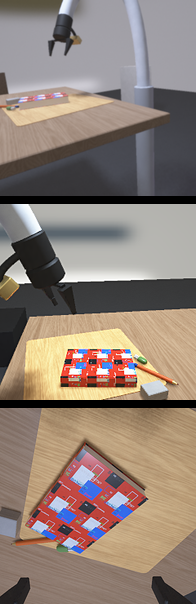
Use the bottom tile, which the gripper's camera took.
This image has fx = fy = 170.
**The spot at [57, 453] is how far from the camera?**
Roughly 25.5 cm.

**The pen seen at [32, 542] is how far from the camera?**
Roughly 36.7 cm.

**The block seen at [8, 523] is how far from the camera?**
Roughly 31.5 cm.

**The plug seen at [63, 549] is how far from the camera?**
Roughly 37.2 cm.

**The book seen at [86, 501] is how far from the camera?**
Roughly 27.4 cm.

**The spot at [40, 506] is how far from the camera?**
Roughly 28.3 cm.

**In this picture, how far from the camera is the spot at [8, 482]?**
It's roughly 29.0 cm from the lens.

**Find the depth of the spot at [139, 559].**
Close to 40.9 cm.

